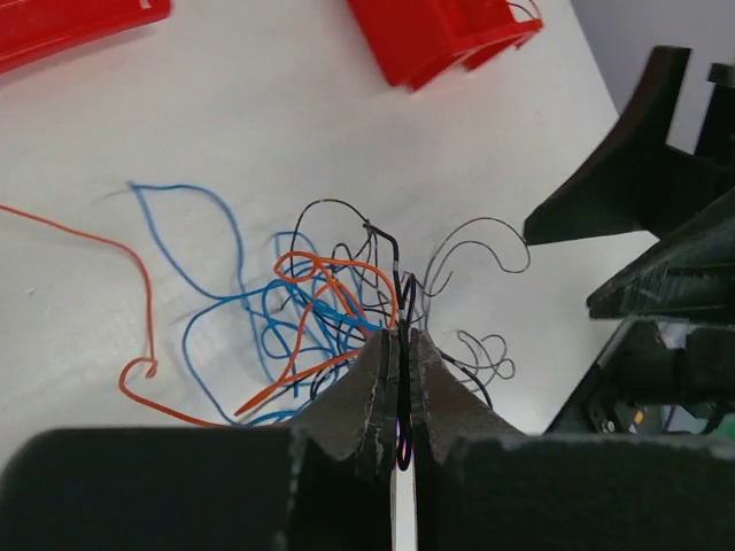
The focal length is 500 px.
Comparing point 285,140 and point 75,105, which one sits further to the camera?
point 285,140

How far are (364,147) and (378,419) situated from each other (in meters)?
0.338

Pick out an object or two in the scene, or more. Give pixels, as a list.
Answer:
- long orange strand [90, 237]

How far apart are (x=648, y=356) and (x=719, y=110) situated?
361mm

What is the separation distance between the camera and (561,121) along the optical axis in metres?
0.562

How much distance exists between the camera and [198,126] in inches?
12.82

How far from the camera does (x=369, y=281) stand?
14.79 inches

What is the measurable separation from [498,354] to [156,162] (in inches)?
12.18

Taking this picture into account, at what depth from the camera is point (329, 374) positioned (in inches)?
13.44

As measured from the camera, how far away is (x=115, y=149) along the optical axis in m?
0.296

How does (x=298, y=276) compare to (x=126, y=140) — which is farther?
(x=298, y=276)

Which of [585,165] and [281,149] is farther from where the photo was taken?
[281,149]

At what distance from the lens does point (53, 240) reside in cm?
27.1

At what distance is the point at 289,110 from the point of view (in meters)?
0.365

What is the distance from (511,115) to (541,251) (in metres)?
0.146

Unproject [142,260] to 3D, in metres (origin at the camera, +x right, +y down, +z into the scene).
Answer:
(-0.126, -0.009, 0.293)

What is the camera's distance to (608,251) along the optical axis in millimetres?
580

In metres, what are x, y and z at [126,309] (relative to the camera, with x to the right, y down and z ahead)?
(-0.131, 0.019, 0.284)
